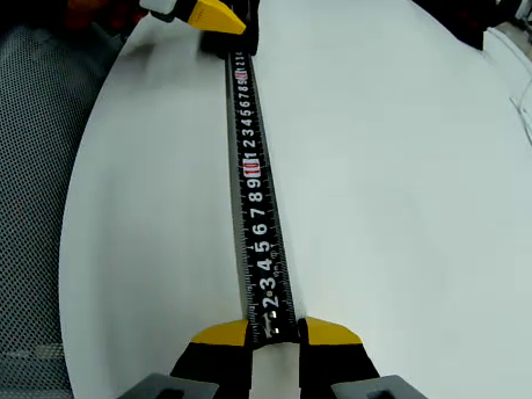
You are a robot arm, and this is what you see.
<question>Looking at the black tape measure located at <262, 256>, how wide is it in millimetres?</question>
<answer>25 mm.</answer>
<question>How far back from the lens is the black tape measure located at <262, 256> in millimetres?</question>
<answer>119 mm.</answer>
